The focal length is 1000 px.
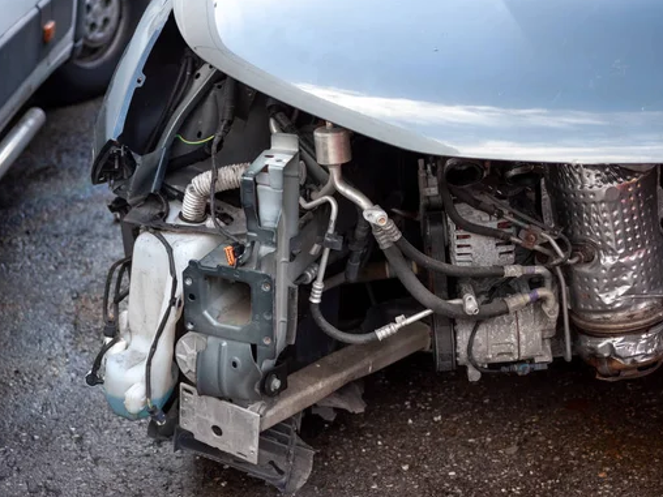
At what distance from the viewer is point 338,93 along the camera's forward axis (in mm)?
2191

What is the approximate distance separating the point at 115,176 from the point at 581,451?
1.51 m

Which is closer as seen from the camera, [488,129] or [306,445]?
[488,129]

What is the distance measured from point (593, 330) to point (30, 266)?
250cm

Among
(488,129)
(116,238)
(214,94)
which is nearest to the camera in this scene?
(488,129)

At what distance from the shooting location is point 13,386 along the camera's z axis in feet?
11.1

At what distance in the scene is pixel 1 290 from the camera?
397 cm

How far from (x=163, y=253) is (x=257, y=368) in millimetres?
371

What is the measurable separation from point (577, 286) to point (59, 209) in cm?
280

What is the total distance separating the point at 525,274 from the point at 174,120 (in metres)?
0.98

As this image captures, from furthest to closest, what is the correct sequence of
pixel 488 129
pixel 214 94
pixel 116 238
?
pixel 116 238
pixel 214 94
pixel 488 129

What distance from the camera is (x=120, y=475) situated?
292cm

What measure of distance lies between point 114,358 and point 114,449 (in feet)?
2.02

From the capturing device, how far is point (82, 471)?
2950mm

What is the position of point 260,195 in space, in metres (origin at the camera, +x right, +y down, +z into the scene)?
(-0.16, -0.12, 2.28)

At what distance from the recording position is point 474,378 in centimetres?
276

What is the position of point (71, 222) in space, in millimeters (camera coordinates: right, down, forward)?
(-1147, -115, 4426)

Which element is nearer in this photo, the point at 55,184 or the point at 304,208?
the point at 304,208

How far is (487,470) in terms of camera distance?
2819 millimetres

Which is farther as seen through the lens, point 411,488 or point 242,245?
point 411,488

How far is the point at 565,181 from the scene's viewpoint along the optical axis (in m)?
2.34

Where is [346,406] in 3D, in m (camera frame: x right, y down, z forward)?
(0.04, 0.45, 2.85)

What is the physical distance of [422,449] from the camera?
2918 mm
